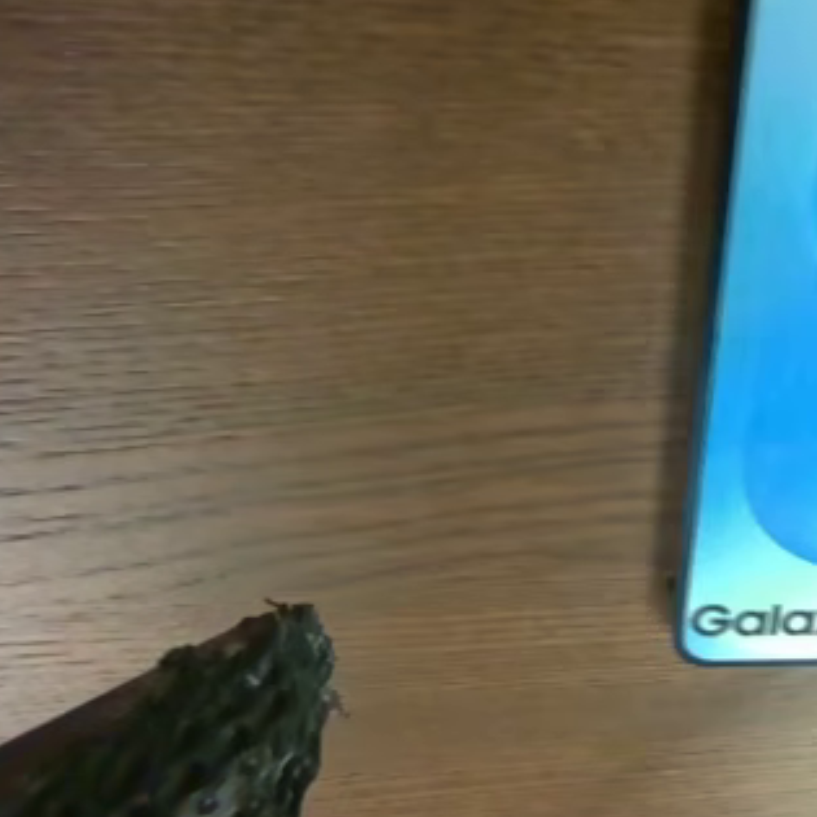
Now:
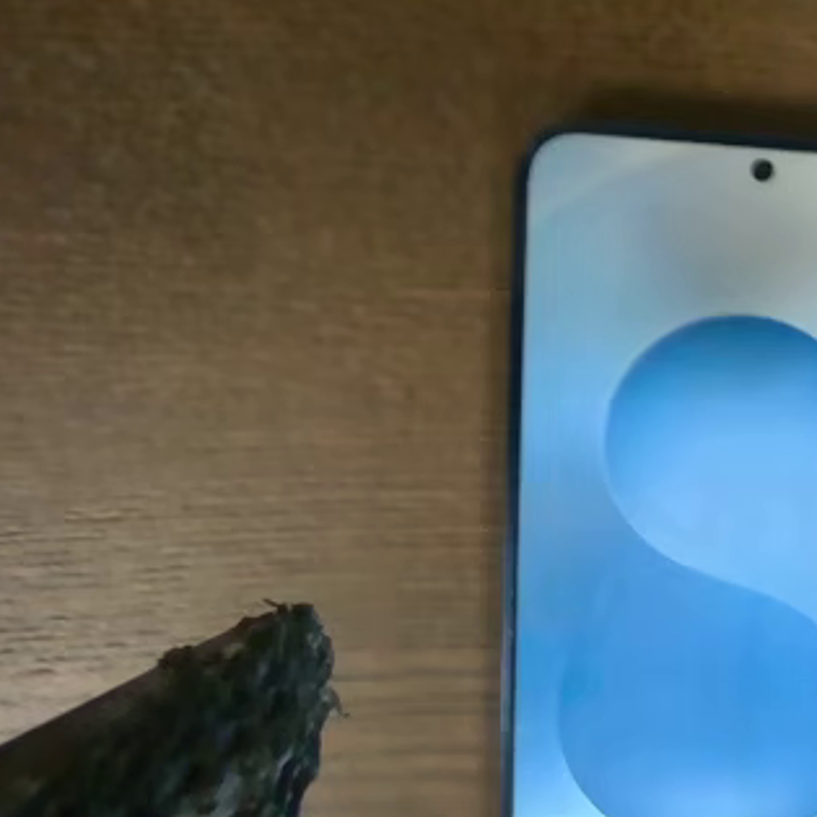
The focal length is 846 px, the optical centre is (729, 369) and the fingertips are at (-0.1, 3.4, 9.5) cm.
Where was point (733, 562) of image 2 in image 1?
out of view
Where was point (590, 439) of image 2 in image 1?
[800, 190]
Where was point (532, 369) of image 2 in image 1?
[752, 120]
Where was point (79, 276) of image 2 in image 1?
[261, 14]
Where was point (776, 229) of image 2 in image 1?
out of view
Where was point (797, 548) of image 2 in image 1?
out of view
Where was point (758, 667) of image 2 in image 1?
out of view
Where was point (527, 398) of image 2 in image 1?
[743, 150]
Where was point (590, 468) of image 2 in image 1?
[798, 219]
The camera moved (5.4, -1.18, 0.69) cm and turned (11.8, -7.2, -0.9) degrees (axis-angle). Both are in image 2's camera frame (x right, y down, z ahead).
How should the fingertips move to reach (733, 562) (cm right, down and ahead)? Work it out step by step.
Match in image 1: out of view, so can't triangulate
Depth ≈ 14.5 cm
Right of the camera = (x - centre x) * depth / focal length = (733 - 729) * 14.5 / 846 = 0.1 cm
Down from the camera = (y - centre y) * depth / focal length = (562 - 369) * 14.5 / 846 = 3.3 cm
From the fingertips = (right, down, depth) - fingertips = (0.1, 3.3, 14.5) - (-0.1, 3.4, 9.5) = (0.2, -0.1, 5.0) cm
Would closing now pinch that exact spot? no
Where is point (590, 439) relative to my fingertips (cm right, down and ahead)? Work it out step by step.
Match in image 1: (800, 190)
Lens distortion: small
Without the rotation = (800, 190) rotated by (-11.8, 7.2, 0.9) degrees = (908, 367)
Parallax in x = 908 - 590 = 318 px
Pixels from centre = 908 - 729 = 179 px
Depth = (focal length * move right - pixels from centre * move ahead) / parallax = (846 * 5.4 - 179 * 0.69) / 318 = (4568.4 - 123.51) / 318 = 4444.89 / 318 = 14.0 cm
Right of the camera = (x - centre x) * depth / focal length = (590 - 729) * 14.0 / 846 = -2.3 cm
Down from the camera = (y - centre y) * depth / focal length = (439 - 369) * 14.0 / 846 = 1.2 cm
From the fingertips = (right, down, depth) - fingertips = (-2.3, 1.2, 14.0) - (-0.1, 3.4, 9.5) = (-2.2, -2.2, 4.5) cm
Would closing now pinch that exact spot? no
